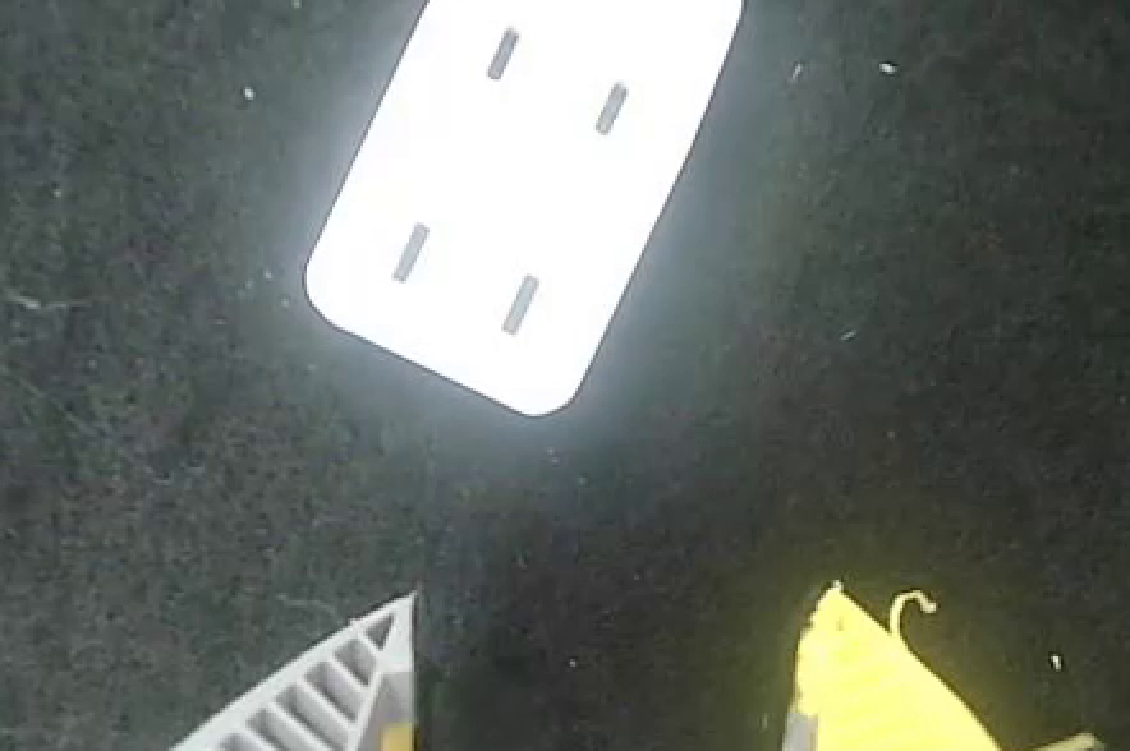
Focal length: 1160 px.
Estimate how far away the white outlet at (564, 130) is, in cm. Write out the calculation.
True size ~ 2.8 cm
Edges: (401, 55), (672, 181)
Size in pixels = sqrt((672 - 401)**2 + (181 - 55)**2) = 299 px
Distance = focal length * true size / size in pixels = 1160 * 2.8 / 299 = 10.9 cm
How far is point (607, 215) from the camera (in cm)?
11.3
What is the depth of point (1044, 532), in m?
0.140
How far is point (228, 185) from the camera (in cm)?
13.1
